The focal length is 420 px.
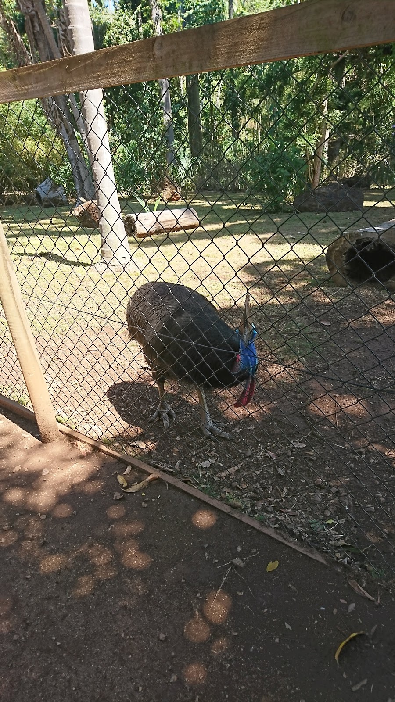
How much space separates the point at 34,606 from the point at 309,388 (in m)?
2.40

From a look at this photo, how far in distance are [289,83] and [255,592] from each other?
11.1m

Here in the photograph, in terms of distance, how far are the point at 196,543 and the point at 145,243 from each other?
737 cm

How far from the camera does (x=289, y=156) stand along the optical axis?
10727mm

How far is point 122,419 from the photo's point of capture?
3129 millimetres

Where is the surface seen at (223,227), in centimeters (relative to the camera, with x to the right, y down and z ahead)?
(11, -52, 175)

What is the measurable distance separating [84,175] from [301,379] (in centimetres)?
1053

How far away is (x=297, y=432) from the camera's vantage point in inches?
115

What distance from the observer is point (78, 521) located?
2182 millimetres

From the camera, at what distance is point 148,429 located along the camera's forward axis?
9.99 feet

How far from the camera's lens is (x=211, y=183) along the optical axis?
14906mm

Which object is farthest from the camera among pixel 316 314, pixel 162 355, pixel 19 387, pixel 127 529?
pixel 316 314

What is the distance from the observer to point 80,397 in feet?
11.0

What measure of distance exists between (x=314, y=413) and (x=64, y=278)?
4647 millimetres

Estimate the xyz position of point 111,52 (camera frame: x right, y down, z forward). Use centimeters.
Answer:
(-33, -113, 158)

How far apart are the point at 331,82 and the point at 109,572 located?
11.4 m

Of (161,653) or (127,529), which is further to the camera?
(127,529)

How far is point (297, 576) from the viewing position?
187cm

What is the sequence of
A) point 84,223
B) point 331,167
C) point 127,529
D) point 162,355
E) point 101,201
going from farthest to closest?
1. point 84,223
2. point 101,201
3. point 162,355
4. point 127,529
5. point 331,167

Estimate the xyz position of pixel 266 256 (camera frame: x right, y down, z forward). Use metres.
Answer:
(1.15, -1.59, 7.04)

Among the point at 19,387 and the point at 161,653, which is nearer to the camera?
the point at 161,653

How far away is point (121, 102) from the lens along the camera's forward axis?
7.59 ft

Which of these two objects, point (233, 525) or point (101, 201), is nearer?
point (233, 525)
